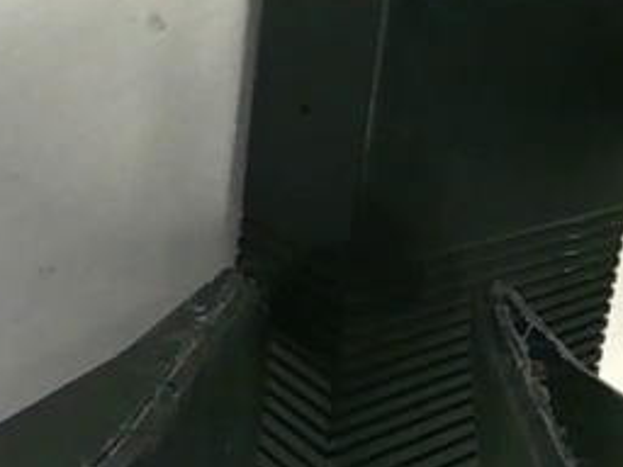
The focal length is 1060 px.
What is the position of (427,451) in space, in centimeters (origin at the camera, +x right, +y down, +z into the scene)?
(1.9, 3.5, 16.9)

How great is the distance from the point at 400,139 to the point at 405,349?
0.034 meters

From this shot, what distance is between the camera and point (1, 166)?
135 mm

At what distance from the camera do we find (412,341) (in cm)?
15.7

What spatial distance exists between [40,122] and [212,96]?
2.5 cm

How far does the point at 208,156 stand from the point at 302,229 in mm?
18

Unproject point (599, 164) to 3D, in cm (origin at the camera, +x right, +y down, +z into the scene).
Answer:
(4.7, -1.1, 16.7)

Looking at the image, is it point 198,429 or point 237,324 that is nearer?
point 198,429

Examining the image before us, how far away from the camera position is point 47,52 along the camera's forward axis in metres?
0.132

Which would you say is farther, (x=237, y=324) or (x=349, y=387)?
(x=349, y=387)

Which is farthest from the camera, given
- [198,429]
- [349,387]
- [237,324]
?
[349,387]

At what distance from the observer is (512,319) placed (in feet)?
0.394

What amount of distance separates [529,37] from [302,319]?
0.052m

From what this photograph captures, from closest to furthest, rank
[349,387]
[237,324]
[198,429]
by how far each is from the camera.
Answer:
[198,429], [237,324], [349,387]

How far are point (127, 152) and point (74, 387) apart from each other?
4.9 cm

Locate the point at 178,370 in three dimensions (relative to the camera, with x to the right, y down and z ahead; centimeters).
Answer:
(-1.3, 1.4, 10.7)

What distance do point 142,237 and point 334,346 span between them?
0.031 metres

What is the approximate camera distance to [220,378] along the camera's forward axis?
11.7 centimetres

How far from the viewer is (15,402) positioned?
0.490 ft

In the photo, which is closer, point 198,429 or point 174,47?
point 198,429

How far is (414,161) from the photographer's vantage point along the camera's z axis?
0.144 meters

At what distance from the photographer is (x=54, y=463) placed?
0.085m

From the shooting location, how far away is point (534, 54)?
148mm
